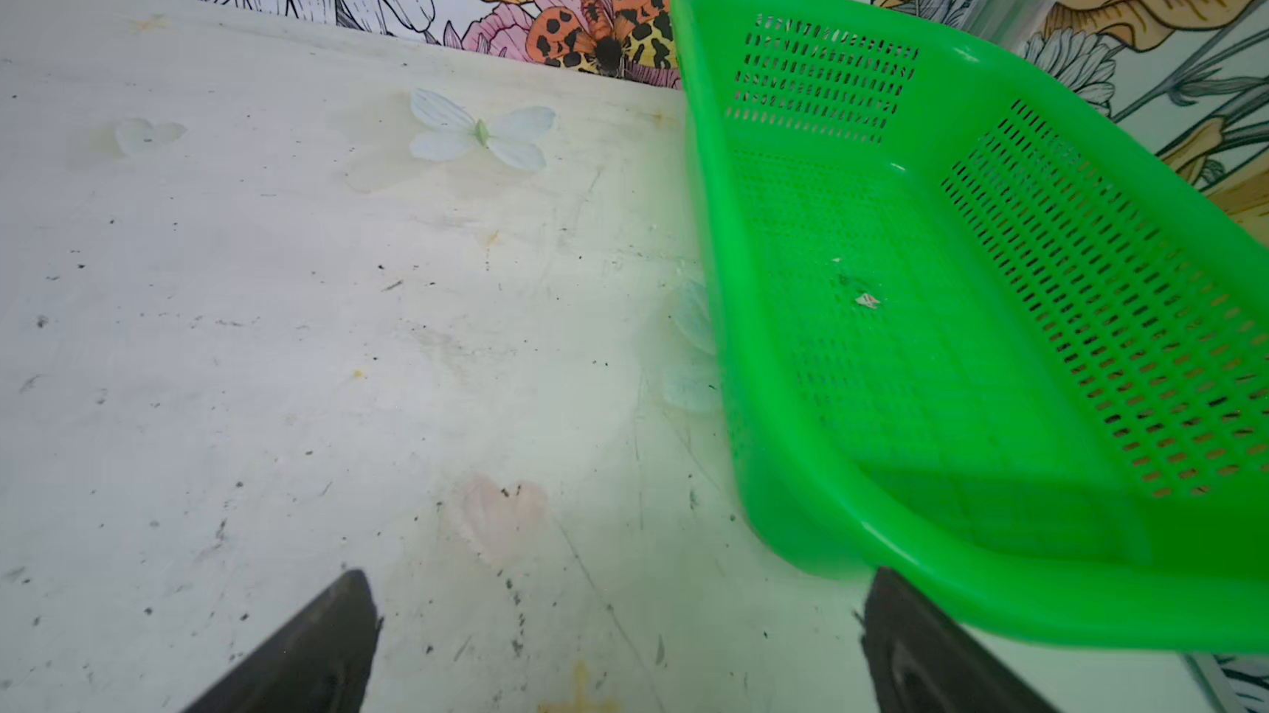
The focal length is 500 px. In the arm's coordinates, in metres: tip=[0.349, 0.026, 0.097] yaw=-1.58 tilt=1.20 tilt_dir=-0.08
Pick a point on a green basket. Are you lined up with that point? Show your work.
Green basket: at (1057, 433)
Spot straight below the gripper: (567, 676)
Offset right in the picture ≈ 0.251 m
Offset up in the picture ≈ 0.100 m
Picture right, in the arm's axes = (cos(yaw), sin(yaw)) = (cos(-1.58), sin(-1.58)) = (-0.009, -1.000)
Picture up, in the arm's axes = (-sin(yaw), cos(yaw)) = (1.000, -0.009)
Move = offset right × picture right + offset up × picture up = 0.251 × (-0.009, -1.000) + 0.100 × (1.000, -0.009) = (0.098, -0.252) m
Goal = tip + move = (0.349, 0.026) + (0.098, -0.252) = (0.447, -0.226) m
Length of the move = √(0.098² + (-0.252)²) = 0.270 m
Lined up (within 0.02 m)? 0.270 ≥ 0.02, so no
